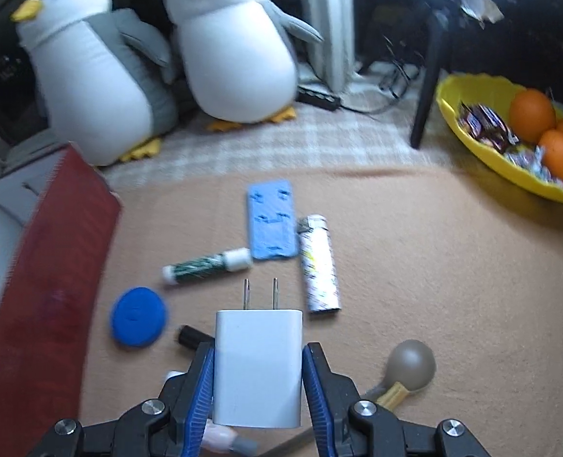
How far off is the patterned lighter seen at (x=320, y=271) from whoever took this picture? A rough figure will do.
=> around 22 centimeters
Estimate the camera's range to the blue phone stand seen at (x=272, y=220). A rough figure will do.
=> around 25 centimeters
between the white plug charger seen at (x=258, y=369) and the grey-headed spoon seen at (x=410, y=365) which is further from camera
=> the grey-headed spoon
How far is the green tube seen at (x=206, y=266) from where the picture was taken? A rough figure will do.
=> around 23 centimeters
Measured from the camera, is the point at (x=364, y=233) farther than the blue cap seen at (x=138, y=317)?
=> yes
Estimate the real-world distance between the blue phone stand seen at (x=272, y=220) and the white plug charger seen at (x=258, y=369). A rough figure will do.
=> around 16 centimeters
